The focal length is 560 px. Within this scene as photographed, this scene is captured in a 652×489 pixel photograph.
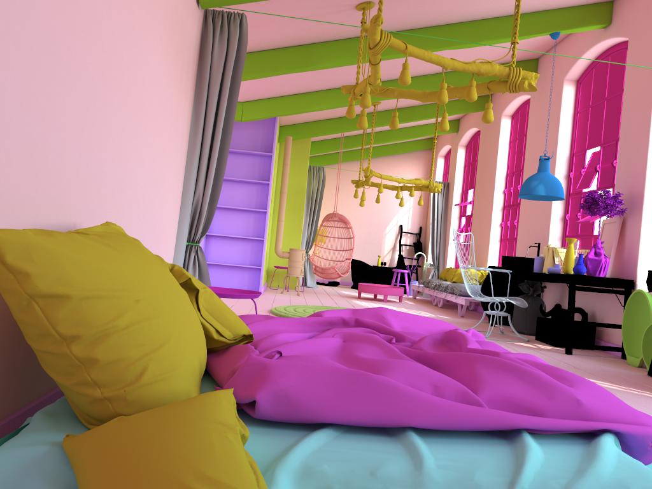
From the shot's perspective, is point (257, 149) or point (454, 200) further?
point (454, 200)

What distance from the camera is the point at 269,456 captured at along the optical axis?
155 centimetres

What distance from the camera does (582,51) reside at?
7.40 m

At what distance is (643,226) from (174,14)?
492cm

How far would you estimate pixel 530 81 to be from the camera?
183 inches

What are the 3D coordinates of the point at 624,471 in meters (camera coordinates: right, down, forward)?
(0.89, 0.66, 1.68)

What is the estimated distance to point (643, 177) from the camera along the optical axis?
19.2 ft

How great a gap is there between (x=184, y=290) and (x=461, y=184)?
448 inches

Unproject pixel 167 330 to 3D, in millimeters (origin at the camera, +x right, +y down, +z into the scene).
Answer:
(-479, 239, 1709)

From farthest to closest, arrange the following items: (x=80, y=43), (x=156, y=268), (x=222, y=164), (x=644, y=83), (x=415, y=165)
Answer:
(x=415, y=165) > (x=644, y=83) > (x=222, y=164) > (x=80, y=43) > (x=156, y=268)

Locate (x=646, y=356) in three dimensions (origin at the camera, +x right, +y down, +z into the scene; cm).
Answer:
(291, 95, 512)

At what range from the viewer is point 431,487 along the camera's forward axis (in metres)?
1.50

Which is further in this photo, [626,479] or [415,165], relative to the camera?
[415,165]

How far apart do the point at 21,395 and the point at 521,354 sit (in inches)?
80.5

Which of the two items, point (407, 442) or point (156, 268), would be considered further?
point (156, 268)

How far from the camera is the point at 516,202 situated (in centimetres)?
968

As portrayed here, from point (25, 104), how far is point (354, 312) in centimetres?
195

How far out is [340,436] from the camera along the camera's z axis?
1.73 meters

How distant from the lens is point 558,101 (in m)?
7.97

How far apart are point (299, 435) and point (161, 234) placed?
264 centimetres

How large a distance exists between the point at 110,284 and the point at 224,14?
3836mm

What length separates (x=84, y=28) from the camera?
7.52ft

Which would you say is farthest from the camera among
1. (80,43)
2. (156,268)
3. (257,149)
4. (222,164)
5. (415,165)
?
(415,165)
